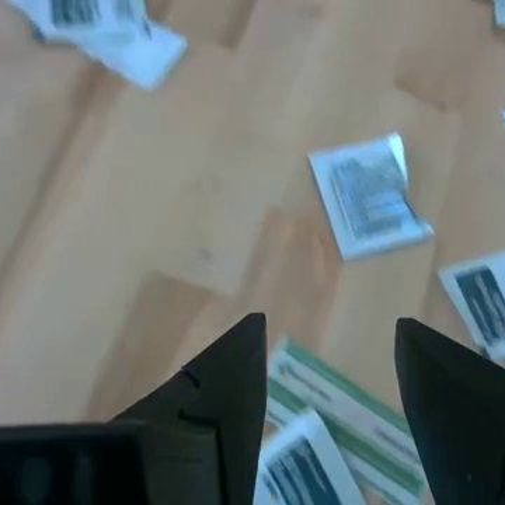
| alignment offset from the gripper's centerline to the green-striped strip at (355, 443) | 0.6 in right, 3.5 in down |
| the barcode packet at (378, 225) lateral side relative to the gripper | right |
